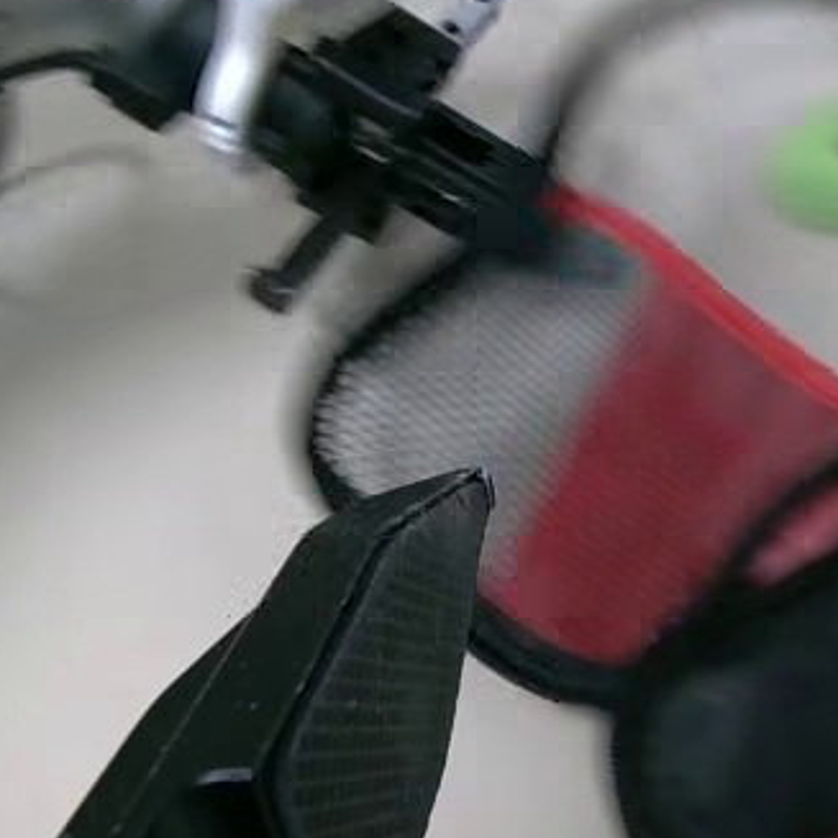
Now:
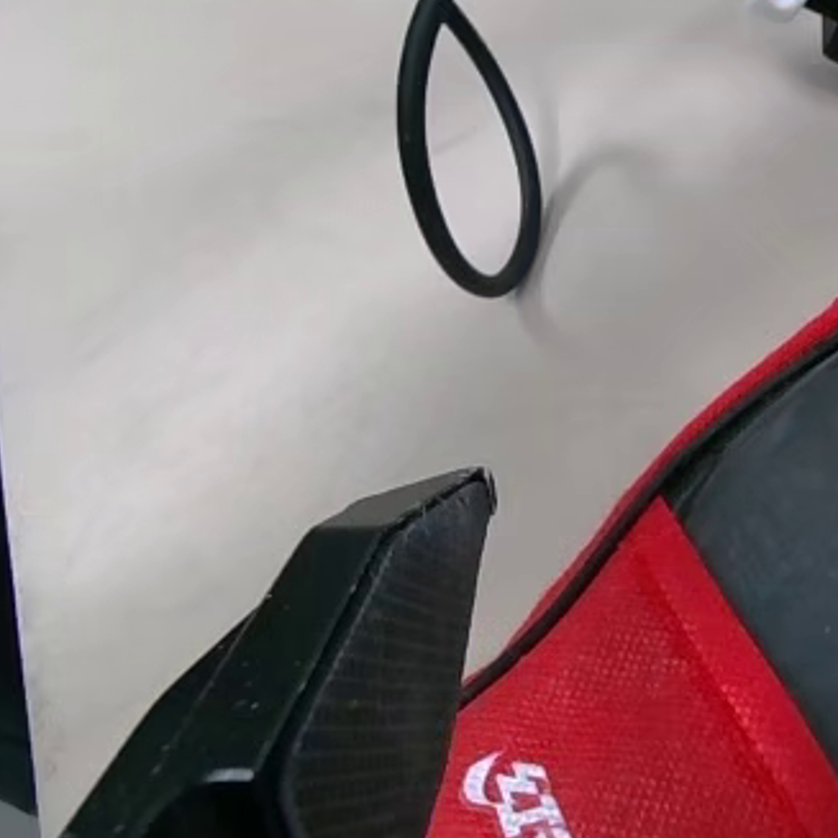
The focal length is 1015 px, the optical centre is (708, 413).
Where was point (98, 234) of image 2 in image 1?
out of view
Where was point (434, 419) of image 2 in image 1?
[91, 373]
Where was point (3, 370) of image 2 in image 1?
out of view
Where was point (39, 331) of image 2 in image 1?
out of view
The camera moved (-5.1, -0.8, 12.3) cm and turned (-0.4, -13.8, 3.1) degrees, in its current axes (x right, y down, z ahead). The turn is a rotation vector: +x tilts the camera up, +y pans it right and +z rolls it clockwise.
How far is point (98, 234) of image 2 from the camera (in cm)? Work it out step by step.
Same point in image 1: out of view, so can't triangulate
Depth by eye ≈ 29.7 cm
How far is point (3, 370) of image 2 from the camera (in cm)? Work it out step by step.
Same point in image 1: out of view, so can't triangulate
Depth by eye ≈ 26.5 cm
